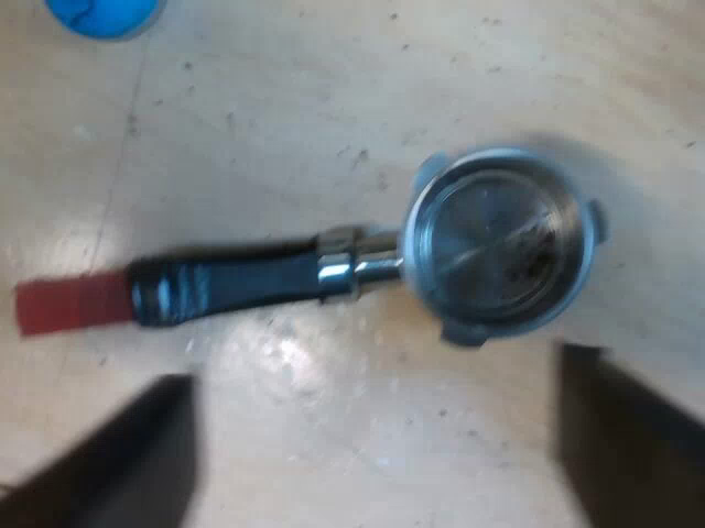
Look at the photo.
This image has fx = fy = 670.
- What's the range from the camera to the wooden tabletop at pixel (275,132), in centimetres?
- 26.1 cm.
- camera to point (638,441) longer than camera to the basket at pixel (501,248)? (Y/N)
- N.
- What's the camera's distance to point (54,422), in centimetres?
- 28.6 cm.
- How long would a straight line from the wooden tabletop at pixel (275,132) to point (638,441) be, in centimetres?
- 20.4 cm.
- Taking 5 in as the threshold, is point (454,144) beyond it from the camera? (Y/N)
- Y.
